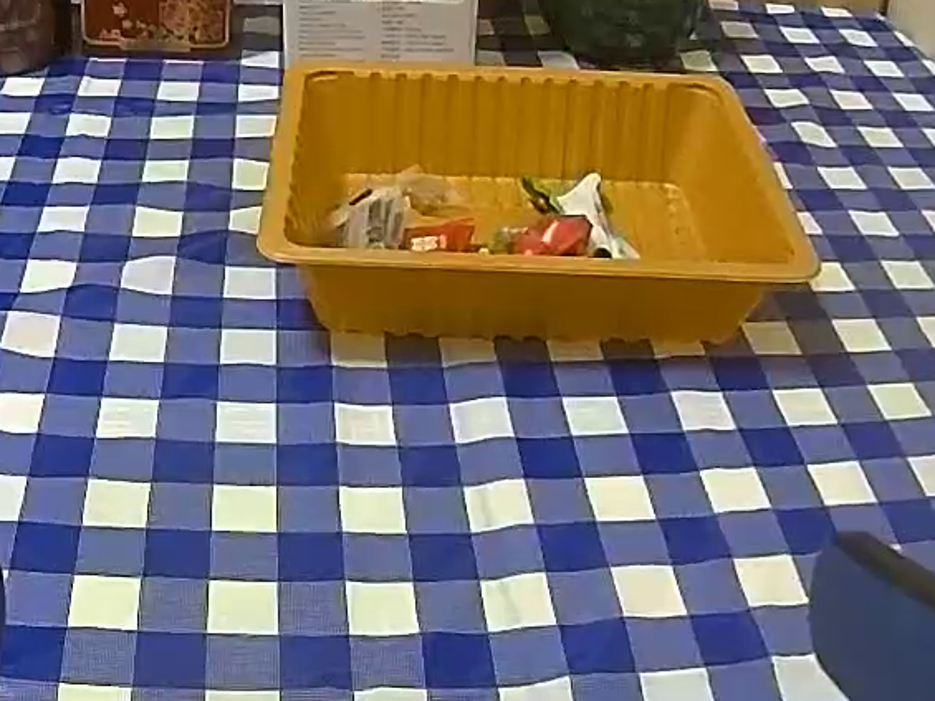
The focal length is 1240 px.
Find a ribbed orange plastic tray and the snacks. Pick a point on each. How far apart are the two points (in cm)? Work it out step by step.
Ribbed orange plastic tray: at (672, 301), depth ≈ 60.9 cm
Snacks: at (556, 237), depth ≈ 63.5 cm
Difference across the image ≈ 6.4 cm
Depth difference = 63.5 − 60.9 = 2.6 cm
Distance = √(difference across the image² + depth difference²) = √(6.4² + 2.6²) = 6.9 cm
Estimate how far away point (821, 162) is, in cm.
81.2
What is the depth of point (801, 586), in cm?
49.9
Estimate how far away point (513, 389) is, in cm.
60.2
